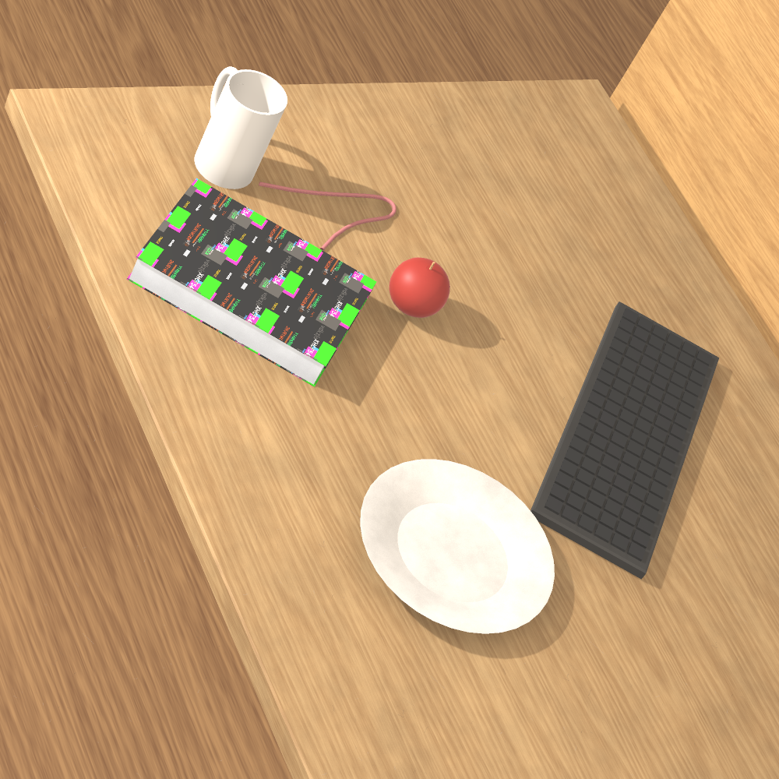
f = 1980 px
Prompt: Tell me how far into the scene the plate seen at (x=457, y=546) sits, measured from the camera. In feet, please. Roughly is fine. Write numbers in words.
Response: Six feet

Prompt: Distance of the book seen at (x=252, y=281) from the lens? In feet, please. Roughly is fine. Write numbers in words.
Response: Seven feet

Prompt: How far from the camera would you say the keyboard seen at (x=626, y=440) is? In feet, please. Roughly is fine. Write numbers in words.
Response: Seven feet

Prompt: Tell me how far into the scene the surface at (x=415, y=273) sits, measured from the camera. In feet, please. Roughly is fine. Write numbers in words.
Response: Seven feet

